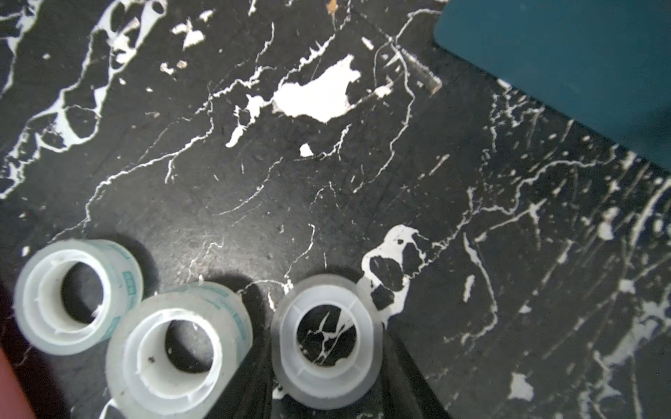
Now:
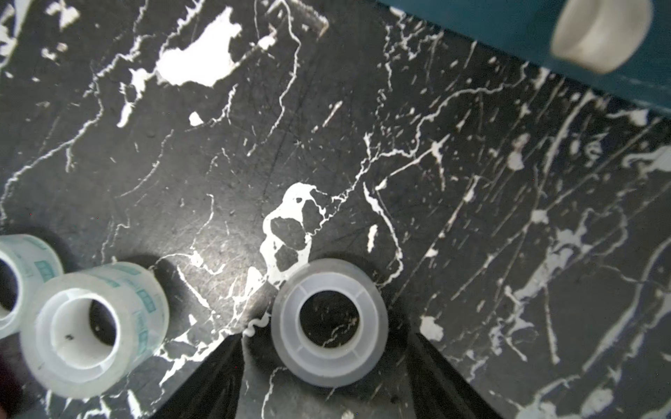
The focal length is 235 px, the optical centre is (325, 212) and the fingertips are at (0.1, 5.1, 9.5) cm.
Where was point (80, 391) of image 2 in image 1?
out of view
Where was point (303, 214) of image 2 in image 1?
[403, 256]
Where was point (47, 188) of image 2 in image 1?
[140, 196]
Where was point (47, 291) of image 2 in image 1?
[147, 308]
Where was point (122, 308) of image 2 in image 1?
[227, 336]
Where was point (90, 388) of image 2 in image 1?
out of view
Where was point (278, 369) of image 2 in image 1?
[362, 415]
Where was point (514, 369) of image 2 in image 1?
out of view
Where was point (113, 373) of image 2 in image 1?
[205, 407]
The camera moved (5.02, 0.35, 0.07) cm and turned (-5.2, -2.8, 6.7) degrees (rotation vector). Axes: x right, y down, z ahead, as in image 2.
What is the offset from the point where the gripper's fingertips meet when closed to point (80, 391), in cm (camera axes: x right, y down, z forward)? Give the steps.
Match in image 1: out of view, so can't triangulate
Depth ≈ 9.1 cm
Right of the camera ≈ -9.5 cm
Down from the camera ≈ 6.5 cm
Offset = (right, down, depth) − fingertips = (-9.5, 6.5, 9.1) − (0.1, 5.1, 9.5) = (-9.6, 1.4, -0.4) cm
Between the fingers? no
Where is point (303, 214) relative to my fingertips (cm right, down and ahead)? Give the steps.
Match in image 1: (403, 256)
Lens distortion: small
With the camera's turn undone = (403, 256) rotated by (5.2, 2.8, -6.7) degrees = (418, 225)
Shift in x = 418 − 303 = 115 px
Pixels from centre = 418 − 325 = 93 px
Depth = (focal length × move right − pixels from centre × move ahead) / shift = (235 × 5.02 − 93 × 0.07) / 115 = (1179.7 − 6.51) / 115 = 1173.19 / 115 = 10.2 cm
Right of the camera = (x − centre x) × depth / focal length = (303 − 325) × 10.2 / 235 = -1.0 cm
Down from the camera = (y − centre y) × depth / focal length = (214 − 212) × 10.2 / 235 = 0.1 cm
Offset = (right, down, depth) − fingertips = (-1.0, 0.1, 10.2) − (0.1, 5.1, 9.5) = (-1.1, -5.0, 0.7) cm
Between the fingers? no
